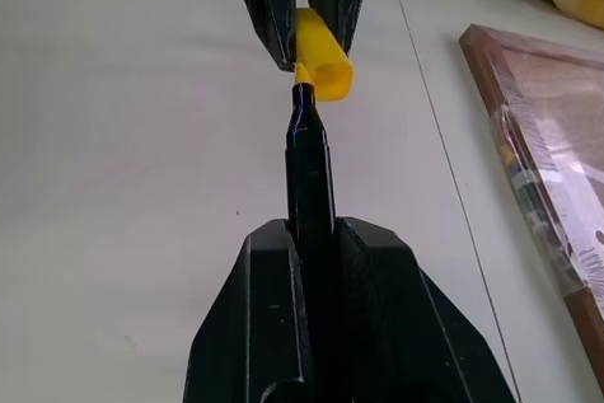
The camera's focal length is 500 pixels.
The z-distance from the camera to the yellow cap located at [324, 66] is 5 inches.
